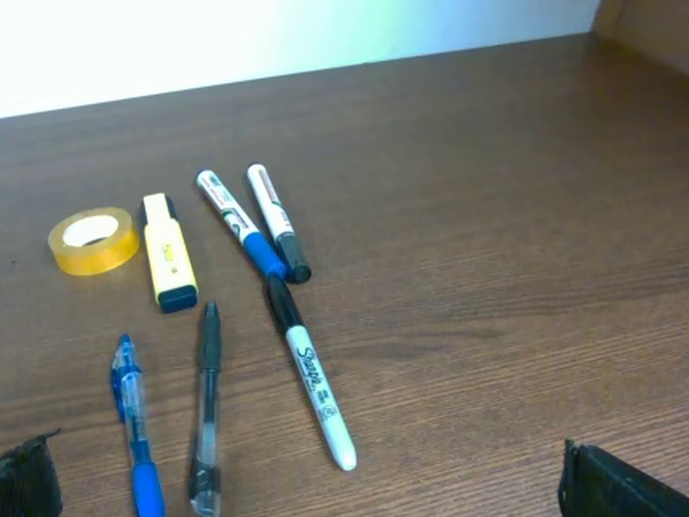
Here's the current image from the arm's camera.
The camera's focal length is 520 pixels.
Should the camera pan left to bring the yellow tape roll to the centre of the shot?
yes

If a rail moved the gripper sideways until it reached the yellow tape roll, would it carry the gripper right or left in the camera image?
left

